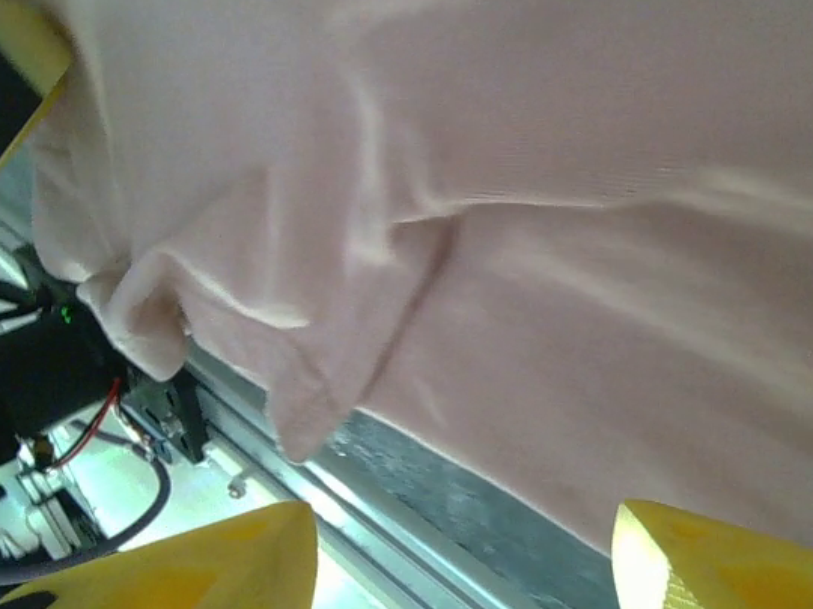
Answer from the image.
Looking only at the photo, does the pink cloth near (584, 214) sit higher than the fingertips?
yes
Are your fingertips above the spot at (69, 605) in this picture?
yes
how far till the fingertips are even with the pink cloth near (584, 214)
40 millimeters
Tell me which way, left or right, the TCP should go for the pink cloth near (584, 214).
right
